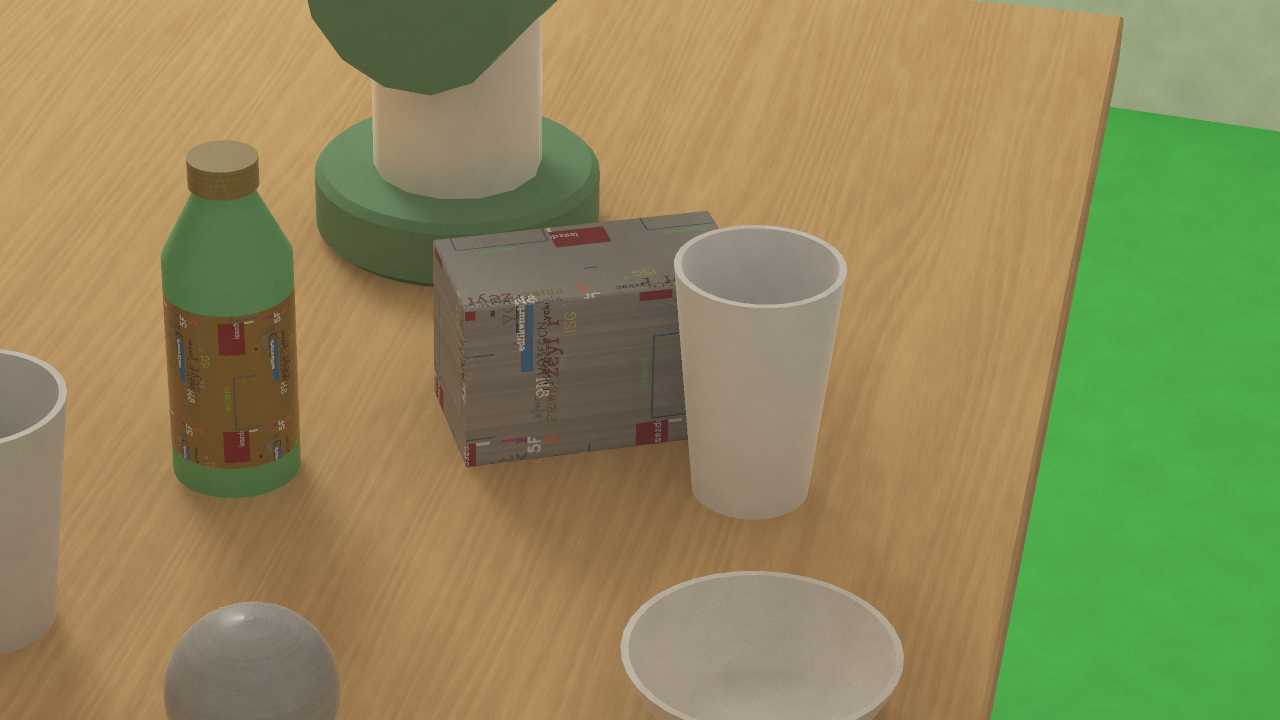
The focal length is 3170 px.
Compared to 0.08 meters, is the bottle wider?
nope
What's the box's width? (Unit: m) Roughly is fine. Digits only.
0.1
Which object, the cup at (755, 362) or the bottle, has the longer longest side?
bottle
